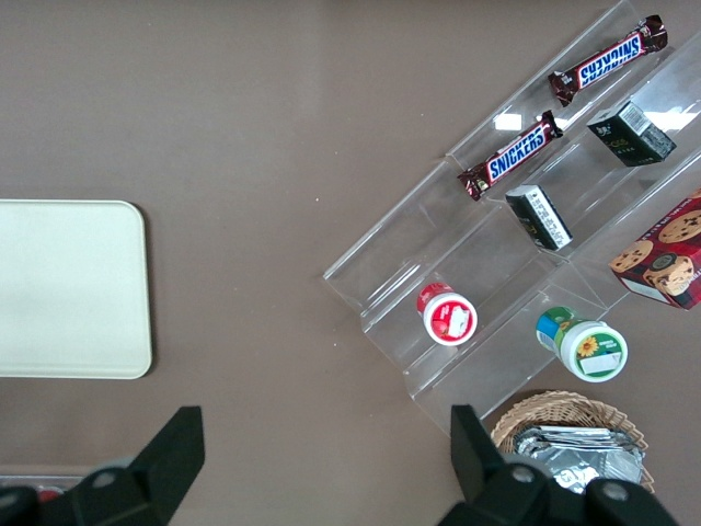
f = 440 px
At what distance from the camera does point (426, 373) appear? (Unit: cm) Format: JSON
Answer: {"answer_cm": 52.9}
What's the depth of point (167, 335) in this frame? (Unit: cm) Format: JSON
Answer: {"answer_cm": 62.9}
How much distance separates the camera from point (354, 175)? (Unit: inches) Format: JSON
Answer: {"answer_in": 23.2}
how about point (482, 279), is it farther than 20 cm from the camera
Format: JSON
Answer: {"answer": true}
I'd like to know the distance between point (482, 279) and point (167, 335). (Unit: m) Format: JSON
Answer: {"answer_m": 0.456}
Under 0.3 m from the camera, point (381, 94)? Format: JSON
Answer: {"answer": false}
